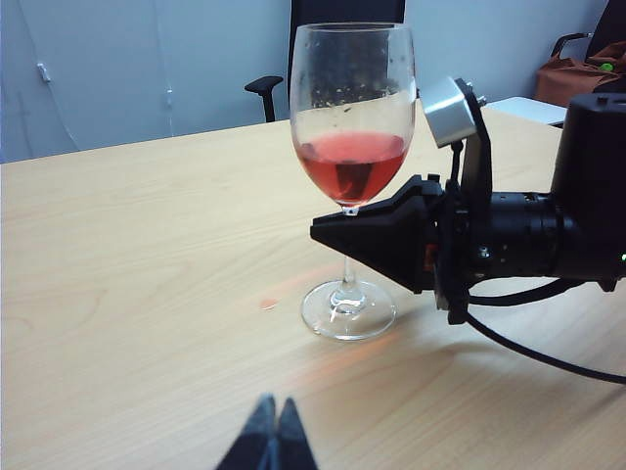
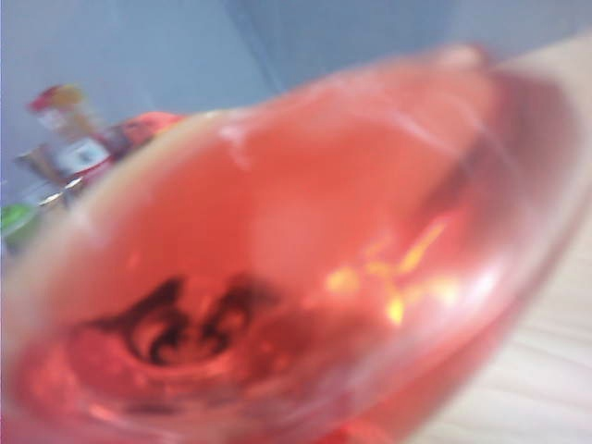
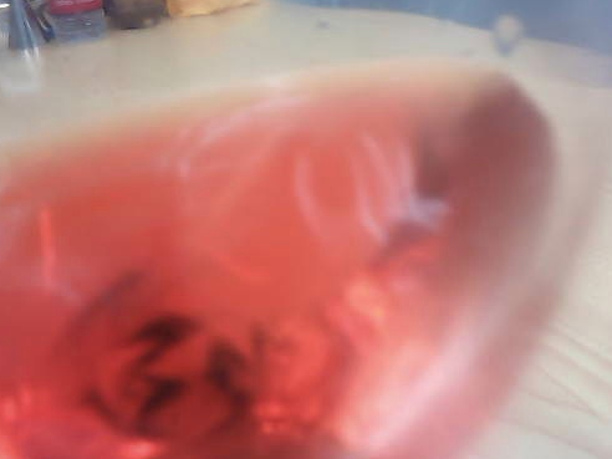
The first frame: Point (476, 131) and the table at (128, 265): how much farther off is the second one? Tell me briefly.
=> The table at (128, 265) sits 17.3 centimeters further back.
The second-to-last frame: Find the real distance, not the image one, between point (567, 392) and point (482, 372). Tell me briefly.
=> approx 4.1 centimeters
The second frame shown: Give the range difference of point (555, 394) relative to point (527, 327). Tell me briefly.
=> Around -3.7 centimeters, I think.
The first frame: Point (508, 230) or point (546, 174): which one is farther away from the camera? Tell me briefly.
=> Point (546, 174) is the farther one.
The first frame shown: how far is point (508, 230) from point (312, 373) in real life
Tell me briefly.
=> It's about 15.6 centimeters.
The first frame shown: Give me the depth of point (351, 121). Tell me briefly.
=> About 23.3 centimeters.
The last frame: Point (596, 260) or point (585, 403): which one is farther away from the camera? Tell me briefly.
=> Point (596, 260) is deeper.
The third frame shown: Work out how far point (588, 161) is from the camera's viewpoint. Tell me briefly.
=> 40.7 centimeters or so.
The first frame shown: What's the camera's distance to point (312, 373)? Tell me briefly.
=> Somewhere near 30.1 centimeters.
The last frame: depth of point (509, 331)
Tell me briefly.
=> It's roughly 25.0 centimeters from the lens.
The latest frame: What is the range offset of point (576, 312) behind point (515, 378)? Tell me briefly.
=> Just about 3.5 centimeters.
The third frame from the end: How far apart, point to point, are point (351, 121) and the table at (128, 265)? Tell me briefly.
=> Best guess: 27.9 centimeters.
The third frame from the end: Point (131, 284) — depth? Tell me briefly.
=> It's about 38.6 centimeters away.
